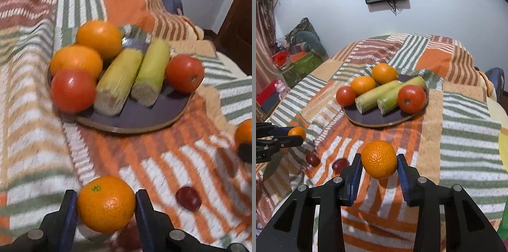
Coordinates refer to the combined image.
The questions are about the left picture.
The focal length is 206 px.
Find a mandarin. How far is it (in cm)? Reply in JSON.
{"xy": [106, 212], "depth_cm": 10.4}
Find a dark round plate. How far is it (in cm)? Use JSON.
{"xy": [137, 121], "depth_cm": 22.7}
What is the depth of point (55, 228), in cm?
8.3
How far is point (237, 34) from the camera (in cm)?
156.4
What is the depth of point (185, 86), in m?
0.234
